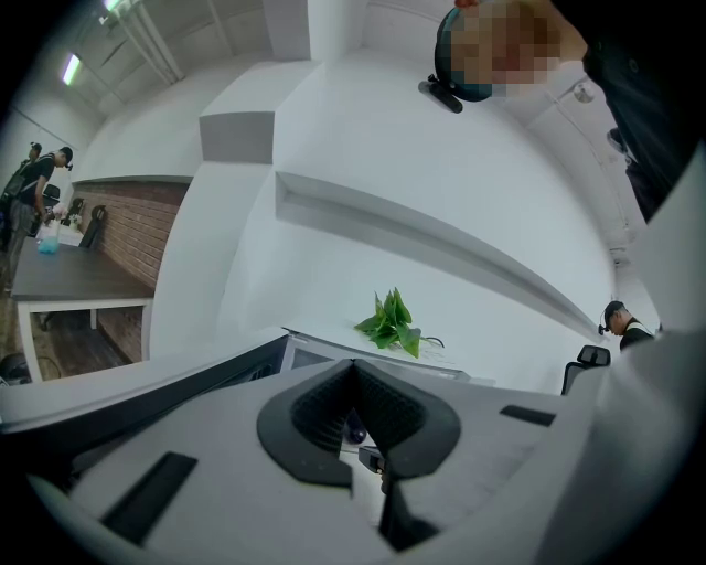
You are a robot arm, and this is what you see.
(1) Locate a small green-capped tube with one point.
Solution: not visible
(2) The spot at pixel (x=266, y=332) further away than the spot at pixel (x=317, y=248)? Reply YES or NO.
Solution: NO
